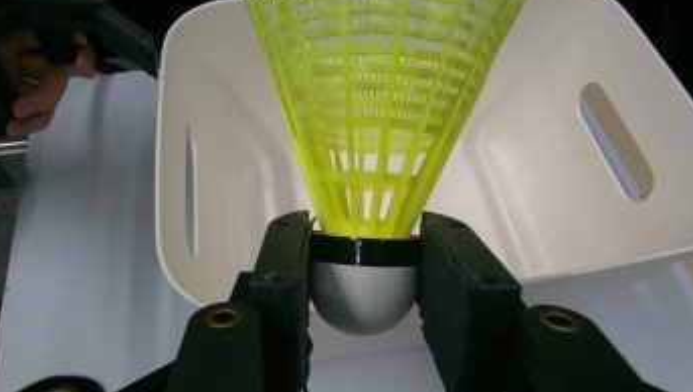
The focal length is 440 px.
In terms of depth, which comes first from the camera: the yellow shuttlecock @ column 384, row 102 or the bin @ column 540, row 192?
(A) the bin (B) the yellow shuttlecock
B
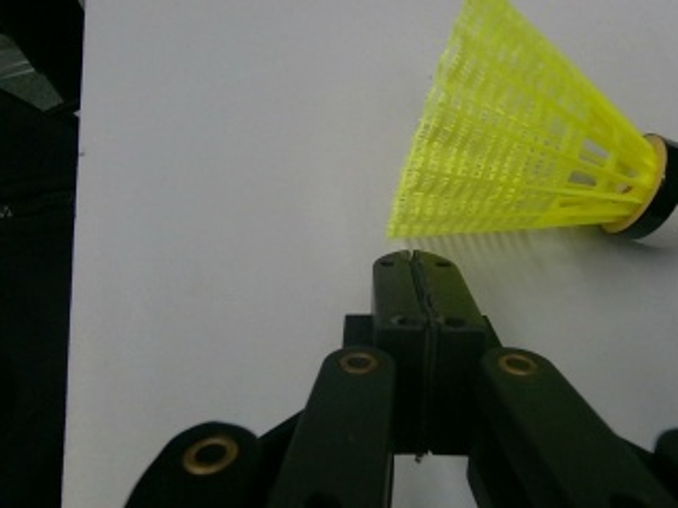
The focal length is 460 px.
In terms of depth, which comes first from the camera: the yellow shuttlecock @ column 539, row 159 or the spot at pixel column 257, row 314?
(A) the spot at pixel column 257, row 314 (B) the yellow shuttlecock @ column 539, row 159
B
